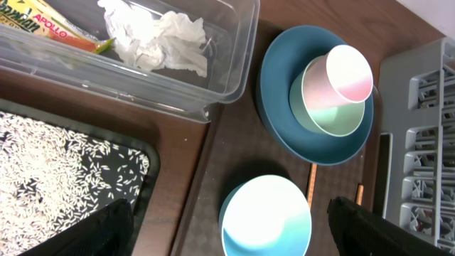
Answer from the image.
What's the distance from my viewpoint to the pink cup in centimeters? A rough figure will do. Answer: 31cm.
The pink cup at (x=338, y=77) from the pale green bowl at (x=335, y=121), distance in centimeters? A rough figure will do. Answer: 7cm.
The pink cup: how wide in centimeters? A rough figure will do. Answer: 9cm.
